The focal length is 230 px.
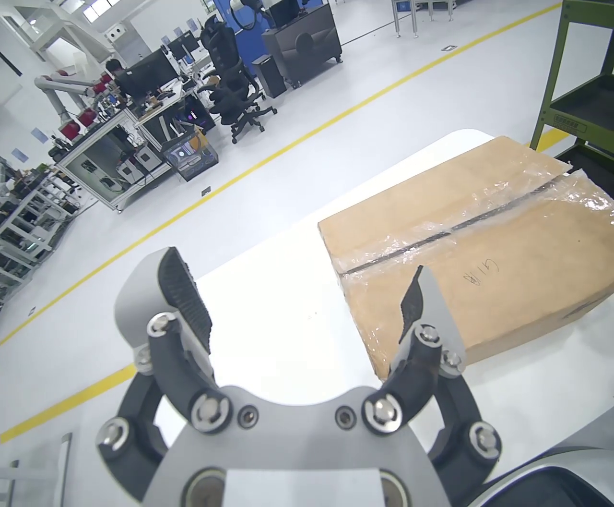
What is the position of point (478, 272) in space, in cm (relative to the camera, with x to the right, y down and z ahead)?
(19.3, 1.8, 23.7)

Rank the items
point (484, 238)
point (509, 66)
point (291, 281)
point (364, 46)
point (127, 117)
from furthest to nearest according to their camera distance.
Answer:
point (364, 46) → point (127, 117) → point (509, 66) → point (291, 281) → point (484, 238)

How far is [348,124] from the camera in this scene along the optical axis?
207.9 centimetres

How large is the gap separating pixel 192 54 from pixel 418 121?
5.041 m

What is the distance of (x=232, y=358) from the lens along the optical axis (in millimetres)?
481

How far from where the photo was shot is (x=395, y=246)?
0.959 feet

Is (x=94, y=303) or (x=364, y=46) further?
(x=364, y=46)

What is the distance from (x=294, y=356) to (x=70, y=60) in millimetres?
6352

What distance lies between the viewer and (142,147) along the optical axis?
280.7 centimetres

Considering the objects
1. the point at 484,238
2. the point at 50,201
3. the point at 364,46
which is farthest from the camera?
the point at 50,201

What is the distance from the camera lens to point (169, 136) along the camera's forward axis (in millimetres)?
2648

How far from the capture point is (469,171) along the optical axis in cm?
31.1

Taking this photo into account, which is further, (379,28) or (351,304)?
(379,28)

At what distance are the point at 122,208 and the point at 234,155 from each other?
1.902 meters

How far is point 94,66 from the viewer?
143.75 inches

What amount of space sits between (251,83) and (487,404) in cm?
351.0

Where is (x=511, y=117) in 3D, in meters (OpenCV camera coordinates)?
(1.404, -0.916, 1.388)

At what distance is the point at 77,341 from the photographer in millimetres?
1792

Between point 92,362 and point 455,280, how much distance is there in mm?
2274

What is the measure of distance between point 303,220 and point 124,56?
6.564m

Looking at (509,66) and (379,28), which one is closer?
(509,66)

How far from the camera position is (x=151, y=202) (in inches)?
111.09

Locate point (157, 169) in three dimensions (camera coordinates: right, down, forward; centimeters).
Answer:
(-185.1, -114.2, 293.5)
